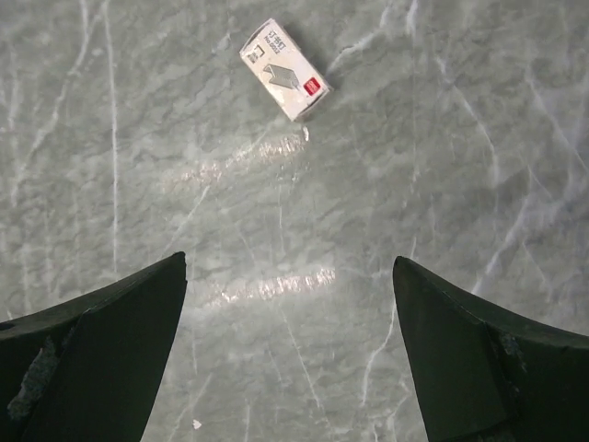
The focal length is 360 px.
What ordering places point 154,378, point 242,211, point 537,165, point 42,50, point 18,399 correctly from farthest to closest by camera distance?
point 42,50 → point 242,211 → point 537,165 → point 154,378 → point 18,399

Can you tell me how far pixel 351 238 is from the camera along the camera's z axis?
246 mm

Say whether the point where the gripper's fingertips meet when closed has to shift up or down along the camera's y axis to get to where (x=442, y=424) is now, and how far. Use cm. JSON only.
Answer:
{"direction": "down", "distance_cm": 3.7}

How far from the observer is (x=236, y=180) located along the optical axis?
26.1 cm

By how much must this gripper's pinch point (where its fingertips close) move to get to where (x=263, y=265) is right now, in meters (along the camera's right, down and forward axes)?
(-0.022, 0.016, 0.119)

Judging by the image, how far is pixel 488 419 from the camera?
0.073 metres

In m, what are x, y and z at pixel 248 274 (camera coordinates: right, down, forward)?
(-0.039, 0.042, 0.272)

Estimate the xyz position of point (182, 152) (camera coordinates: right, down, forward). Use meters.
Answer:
(-0.088, -0.050, 0.269)

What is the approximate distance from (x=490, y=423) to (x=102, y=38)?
325mm

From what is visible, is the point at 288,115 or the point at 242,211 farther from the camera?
the point at 242,211

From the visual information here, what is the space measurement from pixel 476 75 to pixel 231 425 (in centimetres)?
31.8

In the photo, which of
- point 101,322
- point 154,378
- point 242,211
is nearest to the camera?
point 101,322

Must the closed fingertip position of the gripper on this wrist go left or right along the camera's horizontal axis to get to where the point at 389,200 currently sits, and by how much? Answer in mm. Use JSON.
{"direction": "right", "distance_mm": 63}

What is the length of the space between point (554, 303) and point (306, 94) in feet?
0.650

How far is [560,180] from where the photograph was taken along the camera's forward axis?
0.207m

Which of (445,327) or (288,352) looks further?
(288,352)

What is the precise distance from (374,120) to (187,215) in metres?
0.154

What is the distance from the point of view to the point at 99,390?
0.284 feet

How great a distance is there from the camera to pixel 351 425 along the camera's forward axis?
10.72 inches

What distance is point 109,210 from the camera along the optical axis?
297 mm

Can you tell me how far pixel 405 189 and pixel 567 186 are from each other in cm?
9.0

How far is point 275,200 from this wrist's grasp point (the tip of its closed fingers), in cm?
11.2

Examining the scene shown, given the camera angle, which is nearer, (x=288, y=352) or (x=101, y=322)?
(x=101, y=322)

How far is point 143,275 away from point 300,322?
17.0 cm

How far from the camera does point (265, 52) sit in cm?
22.2

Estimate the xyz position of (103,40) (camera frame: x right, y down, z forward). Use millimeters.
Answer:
(-149, -134, 270)

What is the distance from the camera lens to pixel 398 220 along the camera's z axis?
0.773 ft
